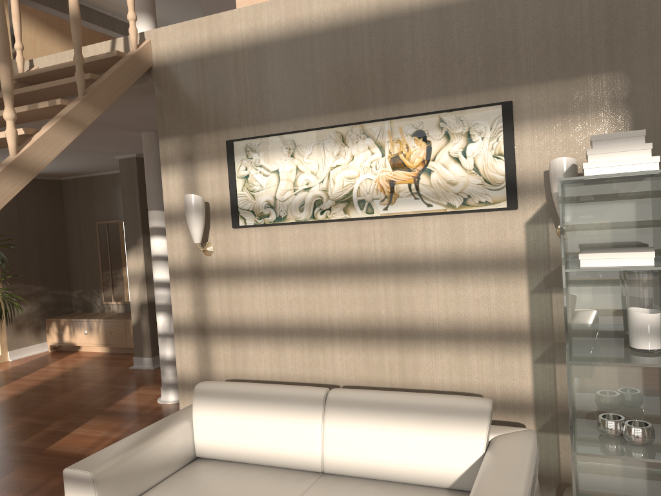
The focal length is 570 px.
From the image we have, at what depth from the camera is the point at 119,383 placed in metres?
5.88

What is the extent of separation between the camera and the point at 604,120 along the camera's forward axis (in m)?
2.45

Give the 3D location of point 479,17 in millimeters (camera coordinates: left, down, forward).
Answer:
(-683, -1057, 2628)

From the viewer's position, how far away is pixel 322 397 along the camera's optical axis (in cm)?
260

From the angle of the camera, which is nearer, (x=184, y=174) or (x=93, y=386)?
(x=184, y=174)

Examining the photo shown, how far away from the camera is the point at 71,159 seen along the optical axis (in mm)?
6449

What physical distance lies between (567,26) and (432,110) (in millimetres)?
670

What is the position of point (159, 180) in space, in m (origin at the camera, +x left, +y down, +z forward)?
(1.50, -0.59, 5.03)

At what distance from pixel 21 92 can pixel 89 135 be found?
5.91ft

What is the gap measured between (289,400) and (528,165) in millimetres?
1532

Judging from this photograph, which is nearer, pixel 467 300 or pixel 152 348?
pixel 467 300

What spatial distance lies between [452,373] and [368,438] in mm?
583

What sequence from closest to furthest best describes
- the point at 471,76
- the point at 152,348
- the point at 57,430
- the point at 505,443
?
the point at 505,443 < the point at 471,76 < the point at 57,430 < the point at 152,348

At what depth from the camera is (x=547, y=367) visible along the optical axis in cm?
261

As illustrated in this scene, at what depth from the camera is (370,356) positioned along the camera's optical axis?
2952mm

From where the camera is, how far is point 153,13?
5023mm

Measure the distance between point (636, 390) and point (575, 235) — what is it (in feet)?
2.11

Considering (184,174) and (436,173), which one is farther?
(184,174)

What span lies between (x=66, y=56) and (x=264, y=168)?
162 cm

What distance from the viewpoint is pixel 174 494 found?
7.94ft

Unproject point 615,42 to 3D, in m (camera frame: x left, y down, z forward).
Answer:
(-1.20, -0.86, 2.42)

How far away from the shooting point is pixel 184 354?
343 cm

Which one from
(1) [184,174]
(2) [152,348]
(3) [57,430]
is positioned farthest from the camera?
(2) [152,348]
